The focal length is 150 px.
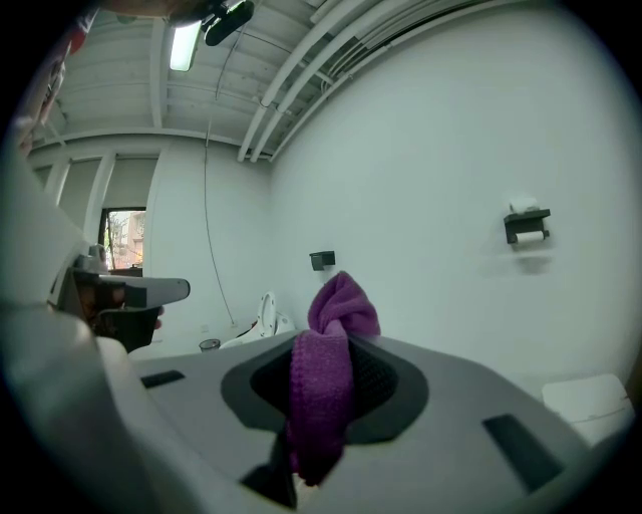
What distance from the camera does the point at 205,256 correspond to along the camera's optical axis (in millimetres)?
1459

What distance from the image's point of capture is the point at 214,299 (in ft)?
4.83

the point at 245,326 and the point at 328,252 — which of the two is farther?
the point at 245,326

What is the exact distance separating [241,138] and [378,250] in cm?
226.6

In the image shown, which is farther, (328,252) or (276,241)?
(276,241)

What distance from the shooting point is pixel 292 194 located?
5.053ft

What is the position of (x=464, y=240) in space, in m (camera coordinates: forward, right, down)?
(0.507, 0.593, -0.063)

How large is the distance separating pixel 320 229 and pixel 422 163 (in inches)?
32.90

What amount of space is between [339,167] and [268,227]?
1.33 m

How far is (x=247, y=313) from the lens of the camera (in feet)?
5.53

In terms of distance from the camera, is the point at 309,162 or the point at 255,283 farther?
the point at 255,283

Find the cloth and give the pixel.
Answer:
(321,398)

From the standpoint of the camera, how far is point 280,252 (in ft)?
5.81

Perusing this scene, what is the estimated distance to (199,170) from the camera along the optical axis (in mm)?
1429

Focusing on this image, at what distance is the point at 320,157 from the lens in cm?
119.2

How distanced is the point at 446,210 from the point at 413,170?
26.8 centimetres

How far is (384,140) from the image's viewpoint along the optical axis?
747mm

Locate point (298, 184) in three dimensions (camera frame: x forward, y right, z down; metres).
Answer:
(1.455, -0.276, -0.728)
